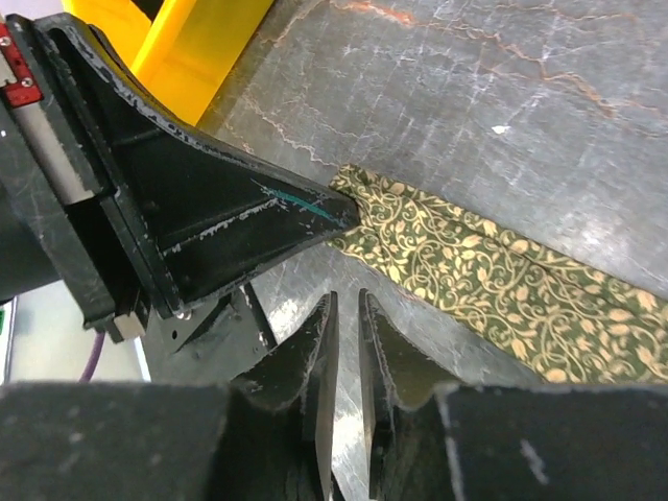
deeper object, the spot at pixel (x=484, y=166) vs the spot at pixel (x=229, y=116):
The spot at pixel (x=229, y=116).
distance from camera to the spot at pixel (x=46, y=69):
0.126 m.
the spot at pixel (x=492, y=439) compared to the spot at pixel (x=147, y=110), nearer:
The spot at pixel (x=492, y=439).
